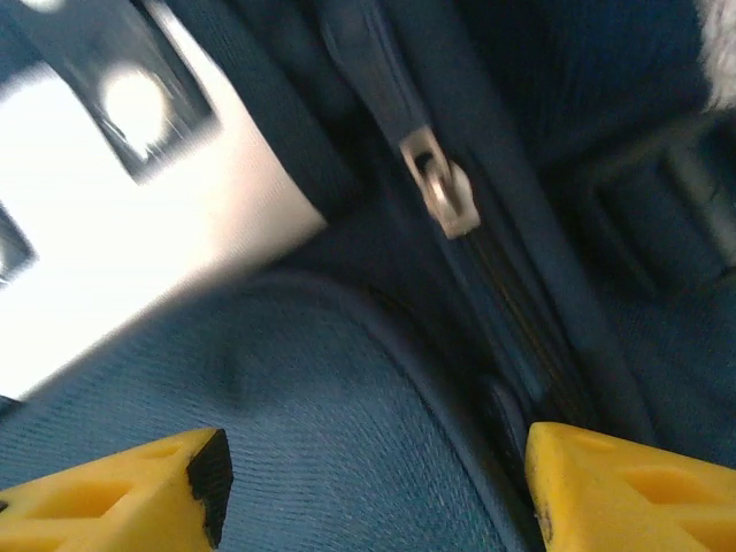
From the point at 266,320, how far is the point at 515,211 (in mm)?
62

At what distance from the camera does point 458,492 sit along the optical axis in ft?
0.32

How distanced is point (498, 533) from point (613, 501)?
40mm

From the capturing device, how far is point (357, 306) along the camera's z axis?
101 millimetres

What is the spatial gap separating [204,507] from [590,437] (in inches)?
2.81

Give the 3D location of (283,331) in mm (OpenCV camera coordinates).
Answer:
(-21, 13, 106)

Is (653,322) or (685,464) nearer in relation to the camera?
(685,464)

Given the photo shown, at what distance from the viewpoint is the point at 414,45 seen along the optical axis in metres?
0.09

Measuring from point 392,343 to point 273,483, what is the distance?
1.86 inches

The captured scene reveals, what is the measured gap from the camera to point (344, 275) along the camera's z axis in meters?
0.11

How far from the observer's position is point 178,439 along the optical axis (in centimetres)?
8.3

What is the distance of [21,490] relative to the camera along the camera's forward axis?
66 mm

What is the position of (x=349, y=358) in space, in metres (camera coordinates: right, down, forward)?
(-0.005, 0.019, 0.102)

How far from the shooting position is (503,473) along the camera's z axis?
96mm

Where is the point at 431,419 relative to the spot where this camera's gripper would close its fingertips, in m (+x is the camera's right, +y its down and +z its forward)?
(0.012, -0.005, 0.003)

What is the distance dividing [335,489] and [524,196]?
0.259ft

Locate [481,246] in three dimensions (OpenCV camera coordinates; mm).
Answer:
(22, -6, 90)

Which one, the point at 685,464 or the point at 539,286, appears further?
the point at 539,286

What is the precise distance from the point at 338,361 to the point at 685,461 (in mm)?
67

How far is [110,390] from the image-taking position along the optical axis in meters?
0.12

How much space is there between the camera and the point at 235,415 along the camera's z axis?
0.11 m

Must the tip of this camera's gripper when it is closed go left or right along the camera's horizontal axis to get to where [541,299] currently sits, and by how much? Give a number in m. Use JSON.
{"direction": "right", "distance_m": 0.034}

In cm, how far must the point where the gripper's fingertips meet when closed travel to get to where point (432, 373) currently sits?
1.9

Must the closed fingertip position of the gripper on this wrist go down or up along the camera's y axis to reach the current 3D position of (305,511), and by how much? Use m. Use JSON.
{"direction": "down", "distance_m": 0.022}
